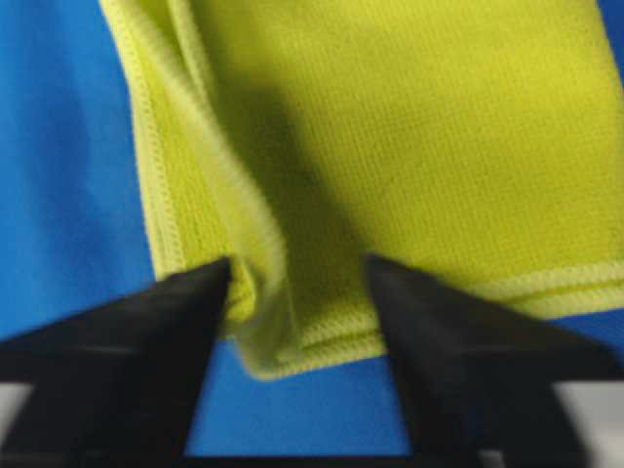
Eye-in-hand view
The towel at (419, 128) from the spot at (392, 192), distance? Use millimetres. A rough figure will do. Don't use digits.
Twenty-one millimetres.

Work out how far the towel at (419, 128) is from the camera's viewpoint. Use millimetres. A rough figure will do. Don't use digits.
One hundred ninety-one millimetres.

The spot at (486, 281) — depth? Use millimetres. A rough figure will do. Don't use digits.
One hundred eighty-two millimetres.

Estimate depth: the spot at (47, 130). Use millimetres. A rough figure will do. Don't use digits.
Two hundred twenty-seven millimetres.

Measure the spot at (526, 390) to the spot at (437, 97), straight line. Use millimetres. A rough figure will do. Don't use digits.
One hundred thirty-one millimetres.

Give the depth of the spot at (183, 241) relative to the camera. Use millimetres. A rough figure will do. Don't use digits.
One hundred ninety-three millimetres.

